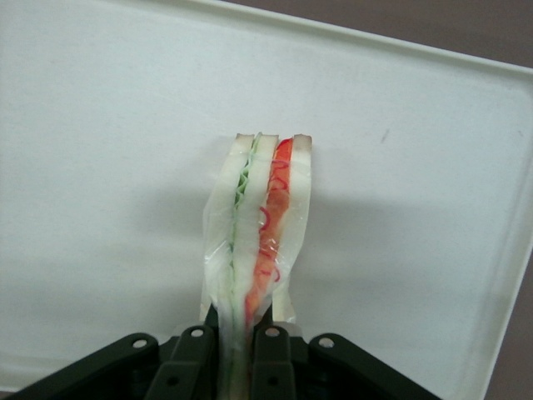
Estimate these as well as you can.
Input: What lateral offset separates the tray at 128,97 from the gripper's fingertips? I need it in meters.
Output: 0.073 m left to line up with the tray at 128,97.
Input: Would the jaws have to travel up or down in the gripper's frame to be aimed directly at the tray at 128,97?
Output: For pointing at the tray at 128,97, the required vertical shift in the gripper's frame is up.
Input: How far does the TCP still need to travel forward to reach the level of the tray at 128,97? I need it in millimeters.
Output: Approx. 52 mm.
